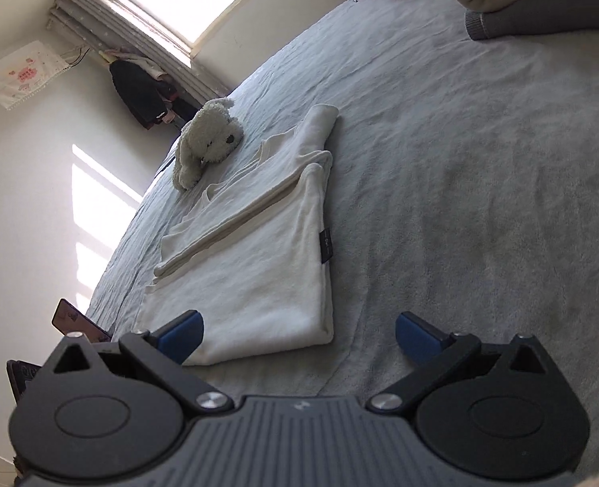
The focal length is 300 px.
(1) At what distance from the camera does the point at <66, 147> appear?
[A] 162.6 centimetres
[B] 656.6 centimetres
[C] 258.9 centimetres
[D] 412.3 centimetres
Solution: [A] 162.6 centimetres
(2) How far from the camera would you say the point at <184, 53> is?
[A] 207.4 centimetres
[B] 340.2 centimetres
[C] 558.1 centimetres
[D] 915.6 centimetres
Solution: [A] 207.4 centimetres
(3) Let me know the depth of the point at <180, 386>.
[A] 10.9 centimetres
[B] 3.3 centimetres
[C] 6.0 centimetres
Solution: [C] 6.0 centimetres
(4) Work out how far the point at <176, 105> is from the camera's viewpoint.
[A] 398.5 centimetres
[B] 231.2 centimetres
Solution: [B] 231.2 centimetres
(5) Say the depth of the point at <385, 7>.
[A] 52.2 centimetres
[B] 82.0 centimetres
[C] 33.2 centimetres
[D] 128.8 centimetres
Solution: [A] 52.2 centimetres
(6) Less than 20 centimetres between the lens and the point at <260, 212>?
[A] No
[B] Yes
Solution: [A] No
